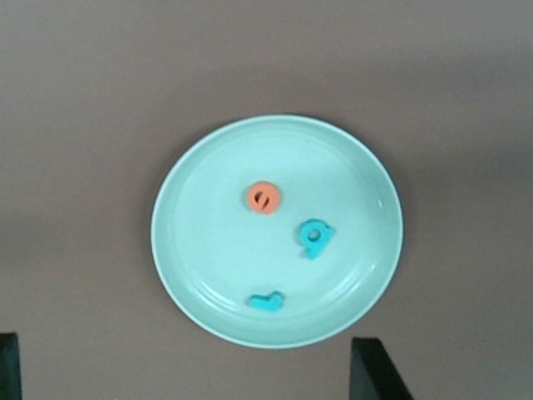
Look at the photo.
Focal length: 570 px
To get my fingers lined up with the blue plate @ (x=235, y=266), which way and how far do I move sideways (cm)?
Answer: That's 2.0 cm to the right.
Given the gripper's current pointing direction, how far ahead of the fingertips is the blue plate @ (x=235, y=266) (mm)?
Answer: 308 mm.
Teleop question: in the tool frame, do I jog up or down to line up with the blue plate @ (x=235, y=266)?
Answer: Move down.
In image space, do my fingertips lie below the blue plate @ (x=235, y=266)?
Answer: Yes.
